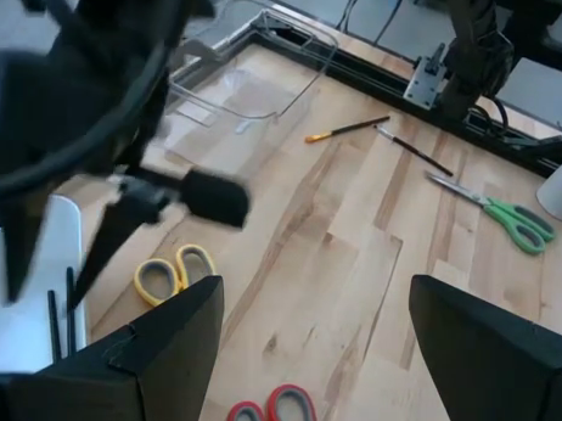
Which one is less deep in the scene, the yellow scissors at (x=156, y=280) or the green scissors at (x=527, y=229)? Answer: the yellow scissors
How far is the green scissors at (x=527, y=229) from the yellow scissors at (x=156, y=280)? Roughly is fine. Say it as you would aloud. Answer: four hundred eighty-six millimetres
